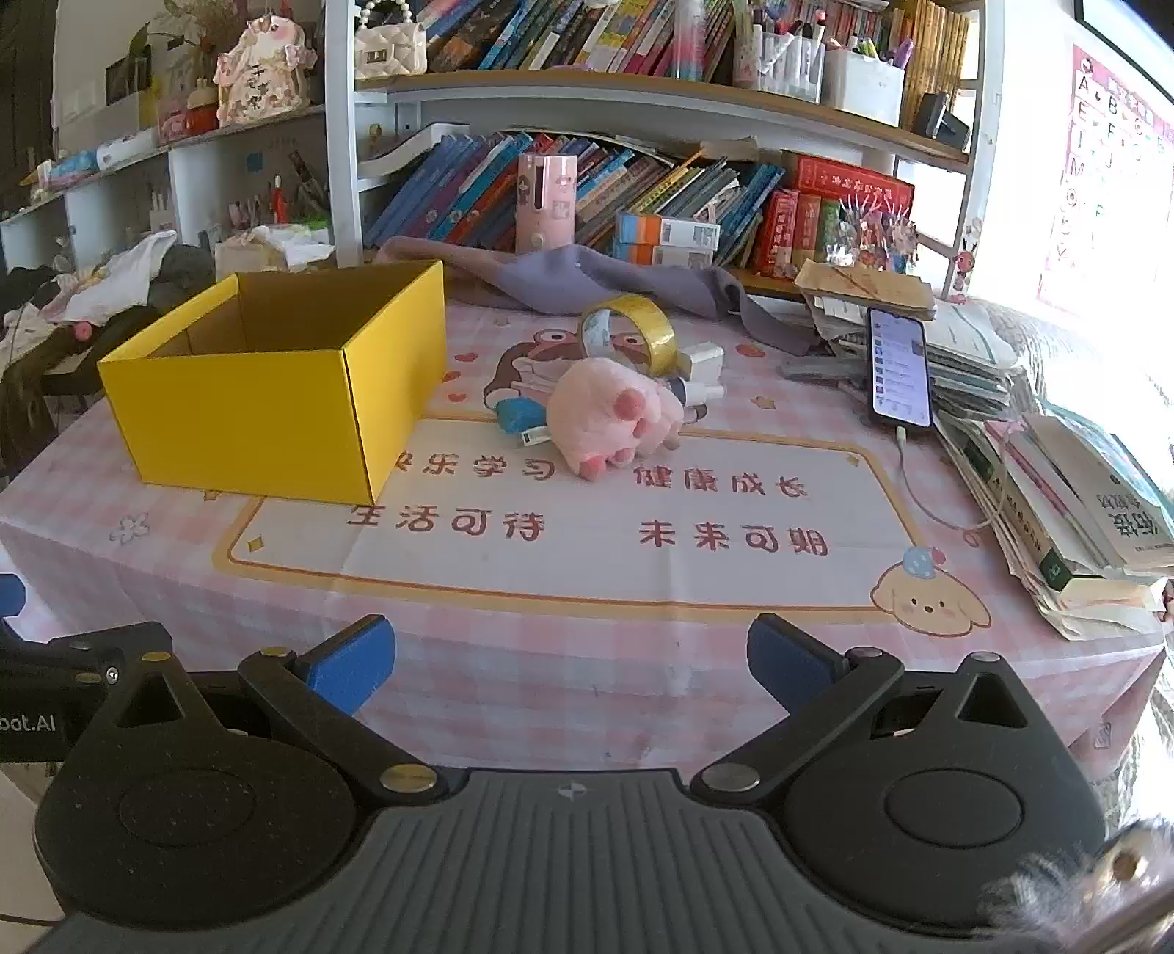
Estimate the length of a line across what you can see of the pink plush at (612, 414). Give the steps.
Real size ≈ 8.3 cm
Edge pixels: (588, 358), (633, 461)
Apparent size = sqrt((633 - 588)^2 + (461 - 358)^2) = 112 px
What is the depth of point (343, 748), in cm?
6.0
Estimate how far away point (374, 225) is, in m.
0.787
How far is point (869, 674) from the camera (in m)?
0.076
